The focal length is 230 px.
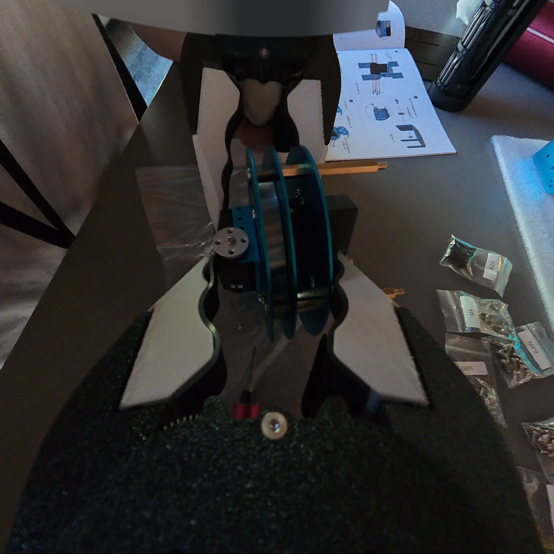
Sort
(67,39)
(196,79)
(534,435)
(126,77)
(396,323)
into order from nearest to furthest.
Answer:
(396,323) < (196,79) < (534,435) < (67,39) < (126,77)

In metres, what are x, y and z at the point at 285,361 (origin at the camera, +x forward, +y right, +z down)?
(0.188, 0.007, 0.068)

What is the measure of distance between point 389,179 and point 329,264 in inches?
8.39

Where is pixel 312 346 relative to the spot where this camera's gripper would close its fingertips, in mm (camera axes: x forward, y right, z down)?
(40, 31, 73)

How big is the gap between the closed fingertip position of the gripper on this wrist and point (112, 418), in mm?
115

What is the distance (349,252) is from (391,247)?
43mm

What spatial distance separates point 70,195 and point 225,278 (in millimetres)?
220

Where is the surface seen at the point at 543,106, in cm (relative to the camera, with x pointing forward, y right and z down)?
(31.6, 36.3, -23.3)

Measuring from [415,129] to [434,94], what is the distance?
6.4 cm

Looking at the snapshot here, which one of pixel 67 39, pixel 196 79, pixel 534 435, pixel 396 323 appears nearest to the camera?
pixel 396 323

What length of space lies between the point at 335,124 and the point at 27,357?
387 mm

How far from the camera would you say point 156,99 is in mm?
298

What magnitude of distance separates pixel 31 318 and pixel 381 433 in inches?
10.62

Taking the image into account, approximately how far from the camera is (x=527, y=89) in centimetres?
32.9

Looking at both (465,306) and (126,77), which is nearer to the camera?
(465,306)

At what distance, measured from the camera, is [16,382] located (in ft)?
0.580

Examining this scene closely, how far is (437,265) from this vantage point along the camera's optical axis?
0.224 meters

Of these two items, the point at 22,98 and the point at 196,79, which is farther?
the point at 22,98

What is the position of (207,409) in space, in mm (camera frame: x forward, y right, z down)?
(58, -17, 33)

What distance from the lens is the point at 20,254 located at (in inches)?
8.15

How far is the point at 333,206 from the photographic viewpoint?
138mm

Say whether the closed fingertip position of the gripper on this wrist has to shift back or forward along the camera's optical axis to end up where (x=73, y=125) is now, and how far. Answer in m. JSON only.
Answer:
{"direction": "forward", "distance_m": 0.065}

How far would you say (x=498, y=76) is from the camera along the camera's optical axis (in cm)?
33.8

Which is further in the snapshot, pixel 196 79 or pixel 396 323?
pixel 196 79

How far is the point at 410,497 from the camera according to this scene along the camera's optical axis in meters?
0.041

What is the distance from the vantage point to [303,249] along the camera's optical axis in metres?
0.131

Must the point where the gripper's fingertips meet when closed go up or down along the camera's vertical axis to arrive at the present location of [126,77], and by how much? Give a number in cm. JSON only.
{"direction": "up", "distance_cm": 27.9}
